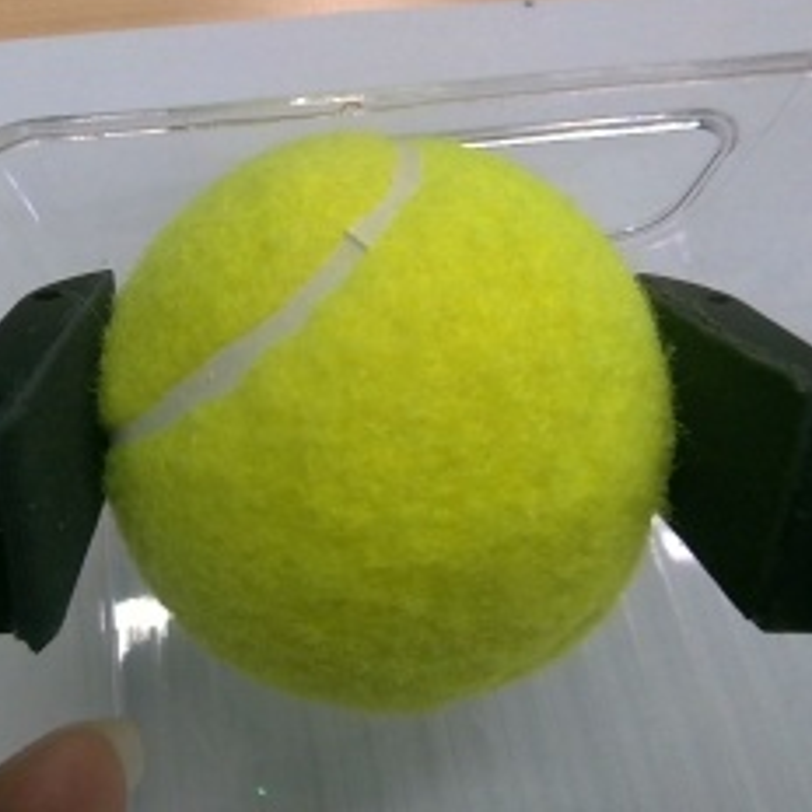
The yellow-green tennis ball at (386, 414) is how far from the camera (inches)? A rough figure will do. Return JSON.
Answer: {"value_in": 3}
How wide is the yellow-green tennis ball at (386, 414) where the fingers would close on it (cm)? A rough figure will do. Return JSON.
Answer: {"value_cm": 7}
